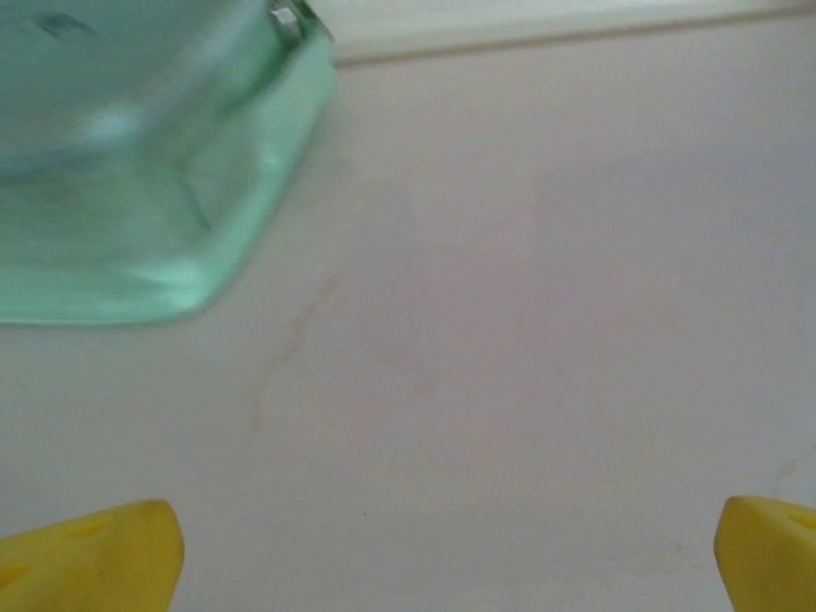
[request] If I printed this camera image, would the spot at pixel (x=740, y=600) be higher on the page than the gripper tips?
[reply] no
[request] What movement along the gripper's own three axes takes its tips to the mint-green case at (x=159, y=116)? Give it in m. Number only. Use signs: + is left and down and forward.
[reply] +0.105, -0.057, +0.139
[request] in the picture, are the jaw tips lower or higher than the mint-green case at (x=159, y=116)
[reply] lower
